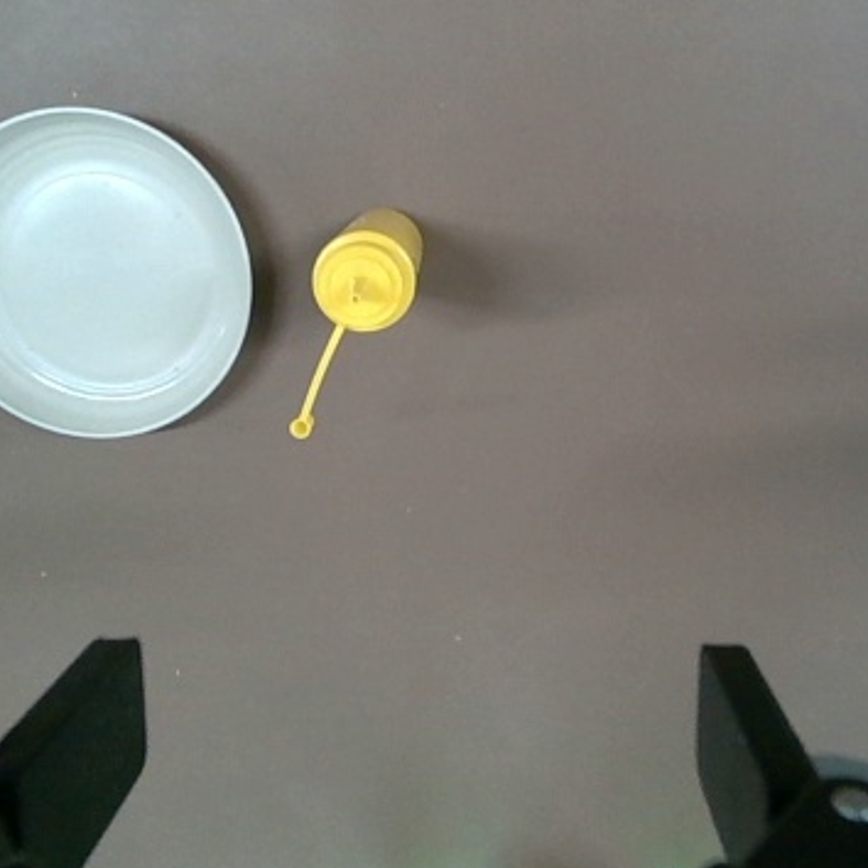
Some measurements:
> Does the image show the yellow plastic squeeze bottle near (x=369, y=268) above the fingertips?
Yes
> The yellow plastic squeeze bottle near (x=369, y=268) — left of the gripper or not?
Yes
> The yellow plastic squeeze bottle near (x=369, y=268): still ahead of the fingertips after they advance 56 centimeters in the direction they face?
No
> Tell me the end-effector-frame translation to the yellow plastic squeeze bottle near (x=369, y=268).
4.2 centimeters to the left, then 5.2 centimeters up, then 27.5 centimeters forward
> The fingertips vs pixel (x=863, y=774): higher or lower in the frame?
Higher
